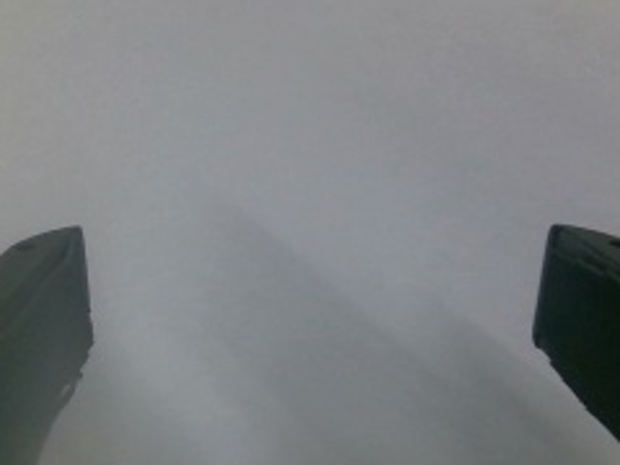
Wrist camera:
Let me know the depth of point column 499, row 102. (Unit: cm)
15.5 centimeters
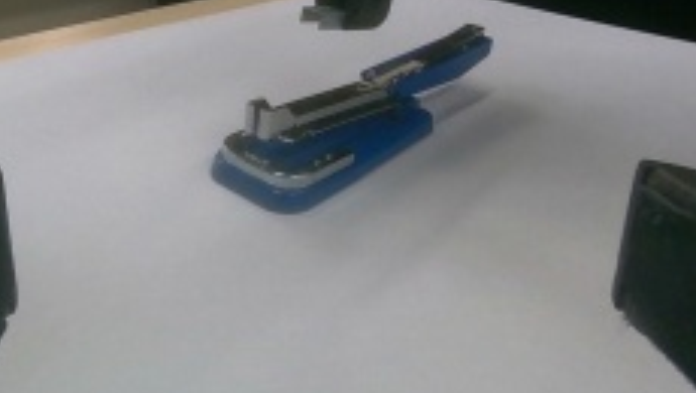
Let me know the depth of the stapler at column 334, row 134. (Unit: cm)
32.6 centimeters
